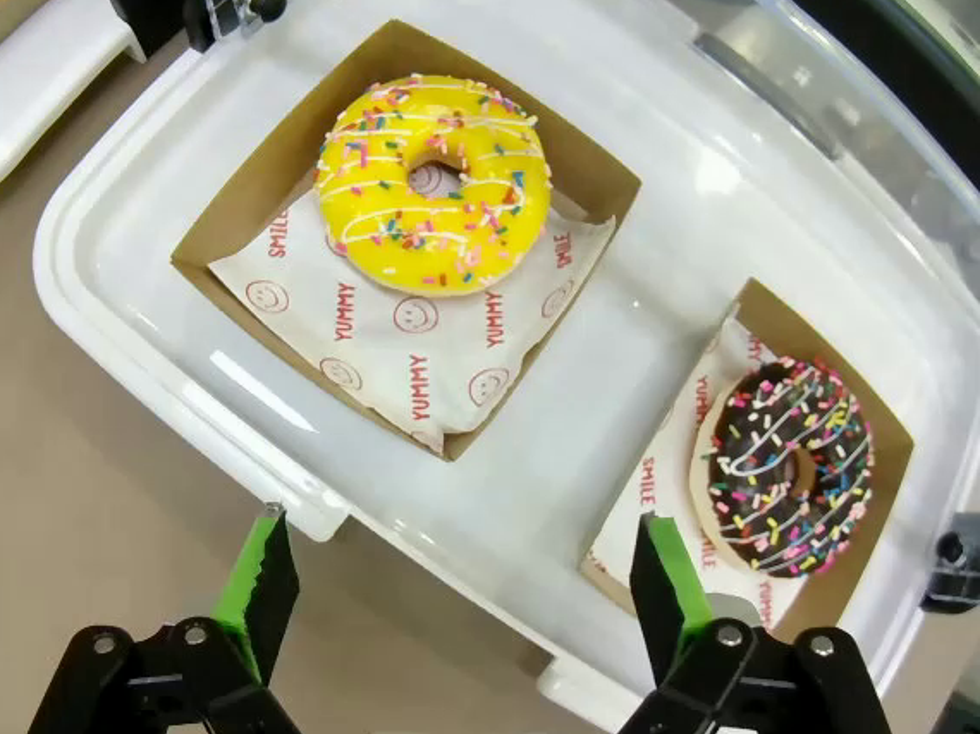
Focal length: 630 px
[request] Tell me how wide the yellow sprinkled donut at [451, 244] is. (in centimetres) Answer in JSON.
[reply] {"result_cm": 9.0}
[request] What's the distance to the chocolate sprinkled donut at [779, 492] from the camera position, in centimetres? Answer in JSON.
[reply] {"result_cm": 21.6}
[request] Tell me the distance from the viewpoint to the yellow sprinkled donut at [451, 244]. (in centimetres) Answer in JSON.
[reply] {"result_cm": 22.4}
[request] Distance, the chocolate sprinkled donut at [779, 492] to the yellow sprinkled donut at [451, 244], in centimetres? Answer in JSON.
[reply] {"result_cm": 16.1}
